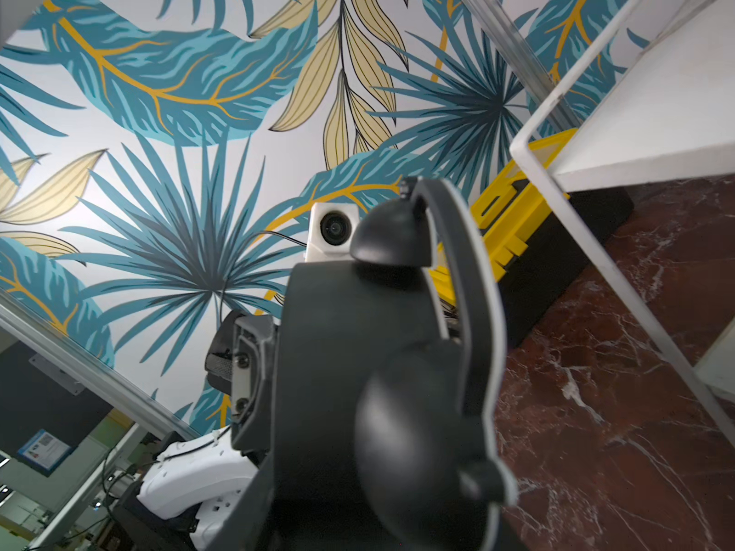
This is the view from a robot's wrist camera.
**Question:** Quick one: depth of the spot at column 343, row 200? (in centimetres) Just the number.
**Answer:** 63.2

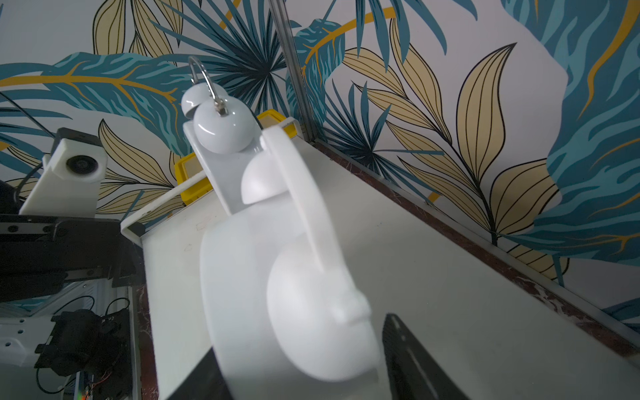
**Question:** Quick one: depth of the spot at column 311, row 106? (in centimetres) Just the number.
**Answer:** 82.0

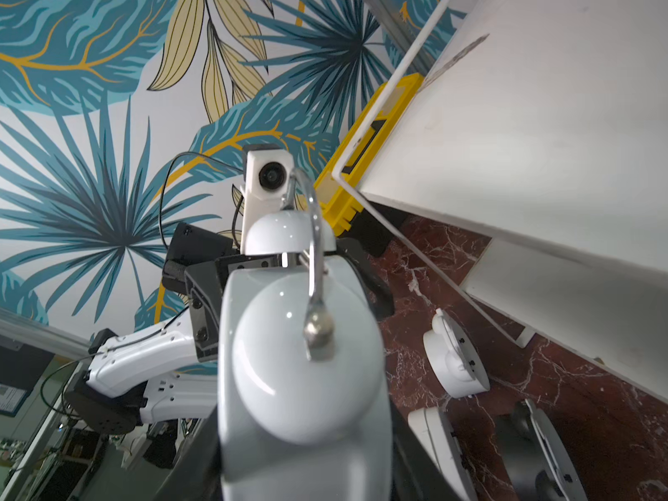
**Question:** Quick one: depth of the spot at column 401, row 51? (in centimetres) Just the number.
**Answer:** 74.1

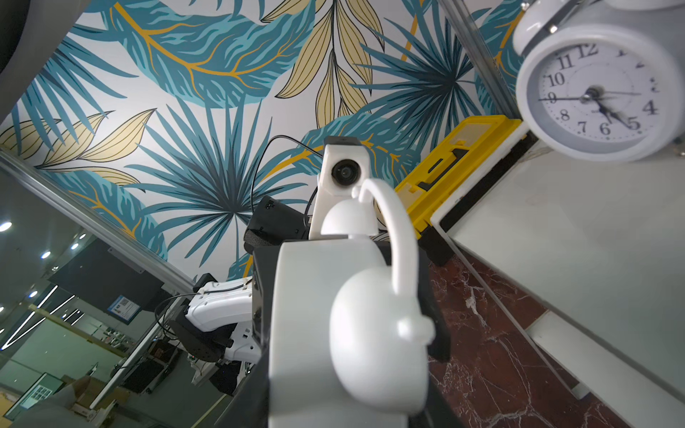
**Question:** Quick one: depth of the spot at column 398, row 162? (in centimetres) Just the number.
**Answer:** 71.7

